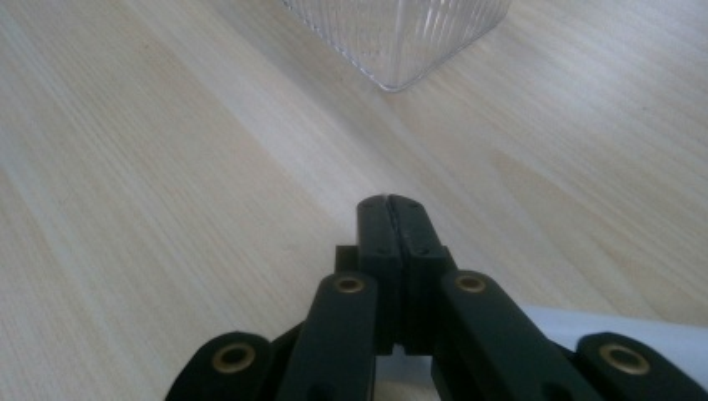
Estimate how far from the lens the surface at (x=30, y=296) is.

Roughly 12.1 cm.

Estimate how far from the lens the surface at (x=197, y=298) is.

Roughly 12.1 cm.

Estimate how far from the lens the surface at (x=601, y=139) is.

Roughly 14.8 cm.

Estimate how far from the lens the surface at (x=206, y=69) is.

Roughly 16.3 cm.

Estimate how far from the lens the surface at (x=601, y=124) is.

Roughly 15.1 cm.

